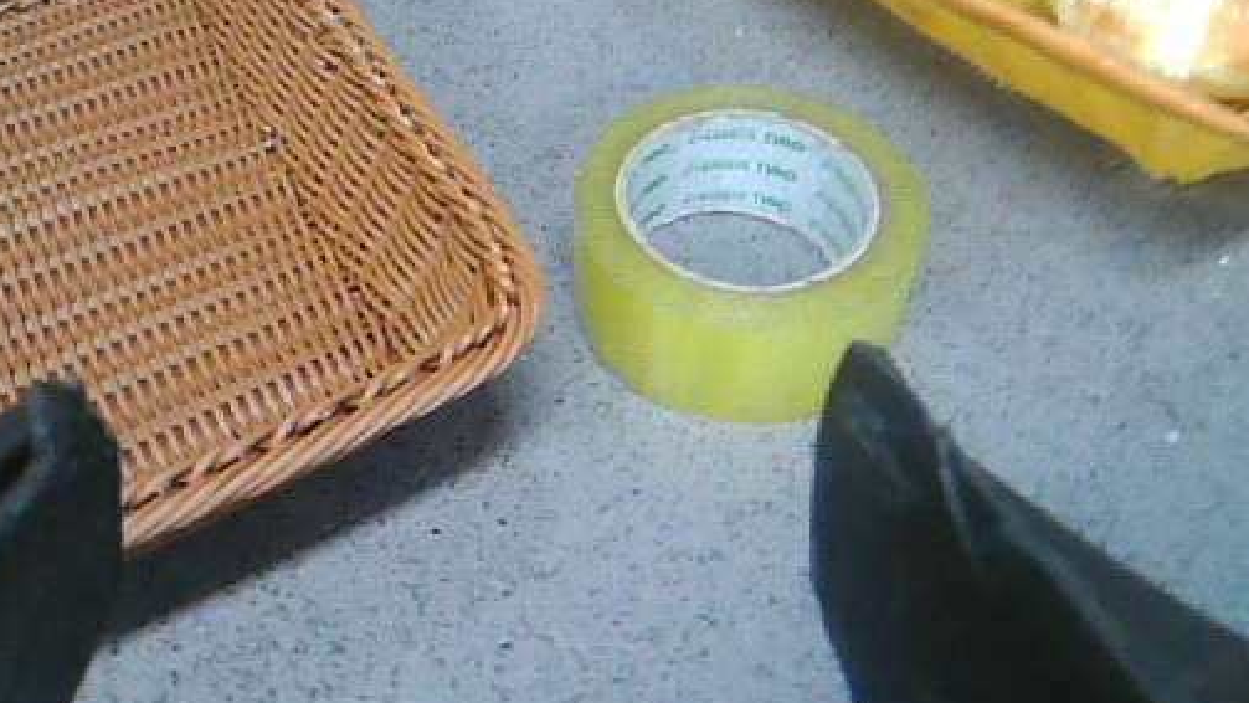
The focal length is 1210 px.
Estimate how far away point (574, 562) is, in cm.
35.2
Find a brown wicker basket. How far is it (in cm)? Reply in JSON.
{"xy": [50, 113], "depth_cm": 48.0}
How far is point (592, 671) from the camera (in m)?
0.330
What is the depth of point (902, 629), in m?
0.093
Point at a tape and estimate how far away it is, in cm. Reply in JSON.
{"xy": [733, 351], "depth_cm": 35.6}
